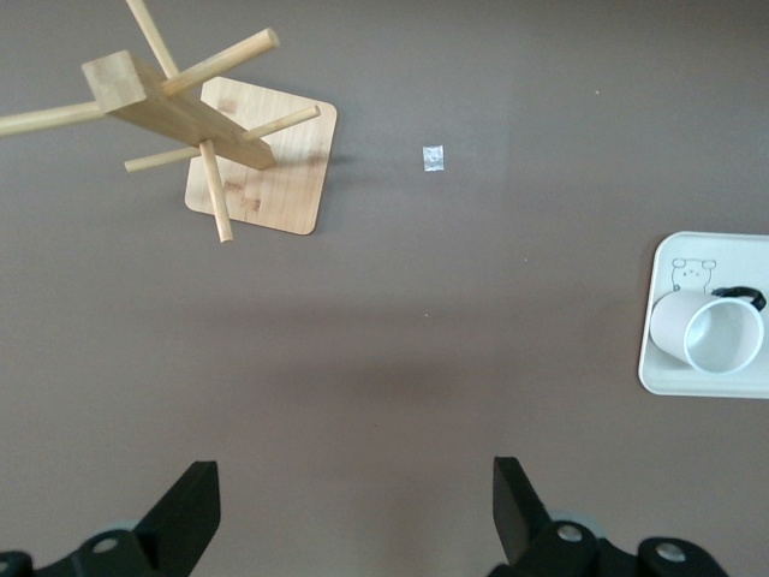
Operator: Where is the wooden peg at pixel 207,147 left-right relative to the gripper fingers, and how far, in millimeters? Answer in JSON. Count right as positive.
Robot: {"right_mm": -128}
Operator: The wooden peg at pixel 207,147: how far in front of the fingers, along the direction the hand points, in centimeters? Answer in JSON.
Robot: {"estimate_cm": 20.2}
